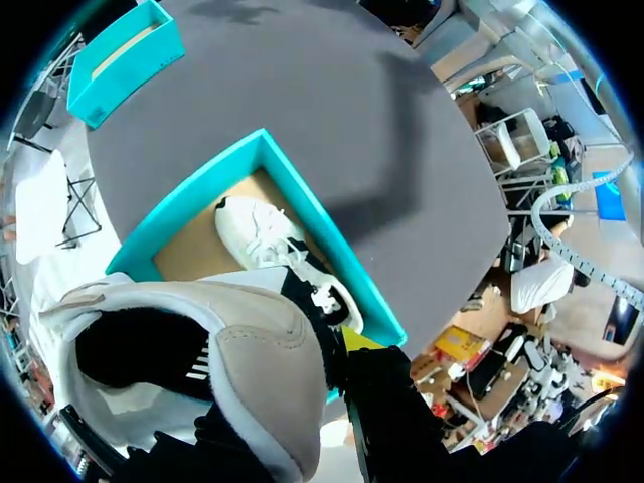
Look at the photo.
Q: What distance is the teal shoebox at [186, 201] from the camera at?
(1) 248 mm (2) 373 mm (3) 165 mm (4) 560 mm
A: 1
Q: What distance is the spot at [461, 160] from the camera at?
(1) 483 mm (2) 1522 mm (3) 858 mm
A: 1
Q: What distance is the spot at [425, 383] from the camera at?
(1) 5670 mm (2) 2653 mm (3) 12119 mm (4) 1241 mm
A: 4
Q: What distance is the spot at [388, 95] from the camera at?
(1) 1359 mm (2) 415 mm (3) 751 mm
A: 2
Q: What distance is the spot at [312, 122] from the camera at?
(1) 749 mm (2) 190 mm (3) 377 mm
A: 3
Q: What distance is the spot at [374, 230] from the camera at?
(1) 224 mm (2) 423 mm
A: 2
